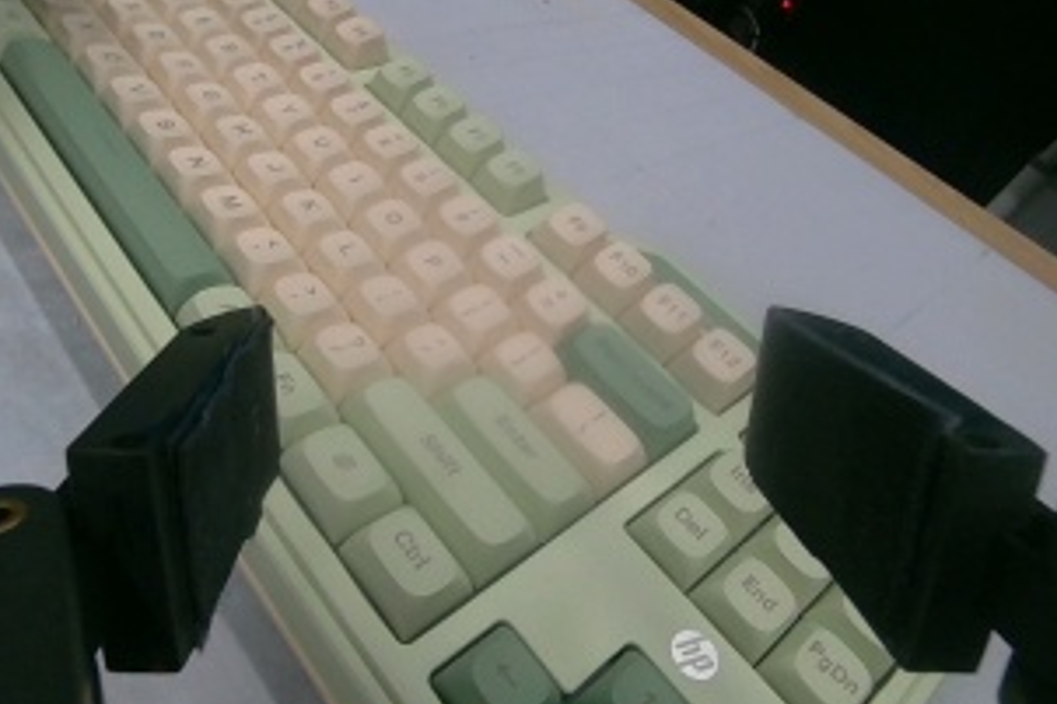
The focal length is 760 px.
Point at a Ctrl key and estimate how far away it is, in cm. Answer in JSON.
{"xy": [400, 562], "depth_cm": 14.7}
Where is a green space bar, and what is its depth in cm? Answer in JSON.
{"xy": [162, 243], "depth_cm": 18.8}
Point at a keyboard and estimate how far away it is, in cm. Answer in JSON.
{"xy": [544, 590], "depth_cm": 15.6}
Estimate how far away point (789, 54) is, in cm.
180.7
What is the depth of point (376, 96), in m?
0.262
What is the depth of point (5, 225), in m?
0.215
